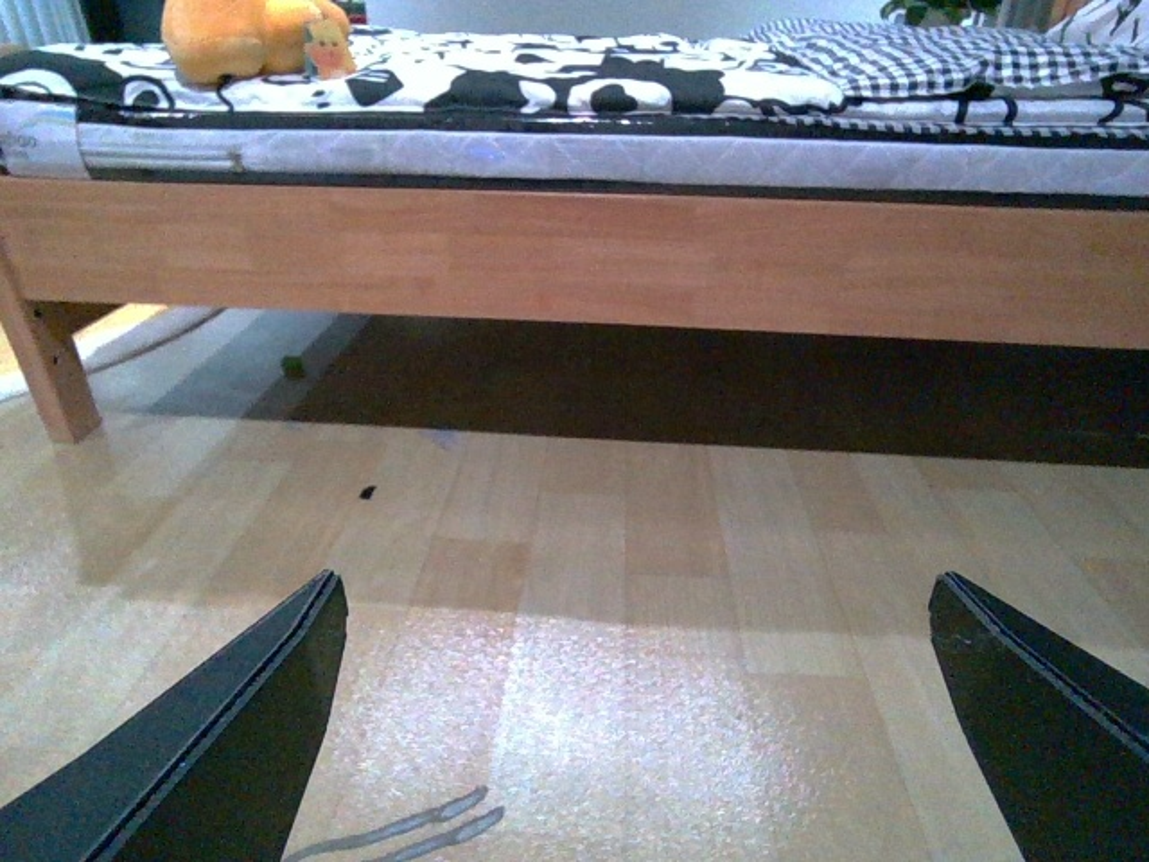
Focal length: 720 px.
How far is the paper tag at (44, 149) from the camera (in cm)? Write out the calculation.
Physical span ≈ 9.2 cm
Opposite edges: (44, 103), (44, 176)
Apparent span = 176 - 103 = 73 px
Distance from the camera = focal length × physical span / apparent span = 720 × 9.2 / 73 = 90.7 cm
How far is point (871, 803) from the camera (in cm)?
63.0
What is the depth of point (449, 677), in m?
0.761
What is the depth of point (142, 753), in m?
0.068
